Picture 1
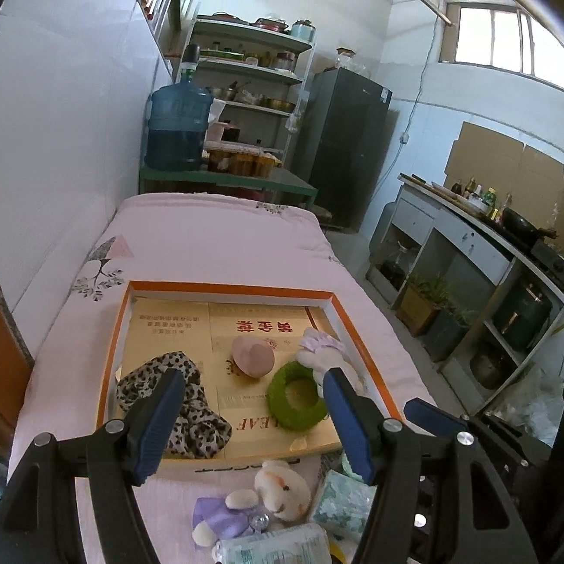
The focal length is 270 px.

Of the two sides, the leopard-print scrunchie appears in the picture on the left.
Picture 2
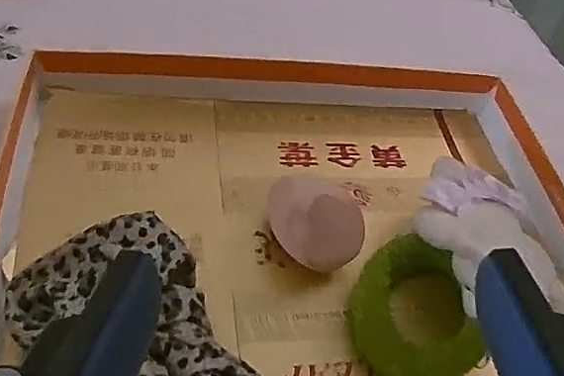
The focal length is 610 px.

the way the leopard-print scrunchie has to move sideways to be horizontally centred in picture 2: right.
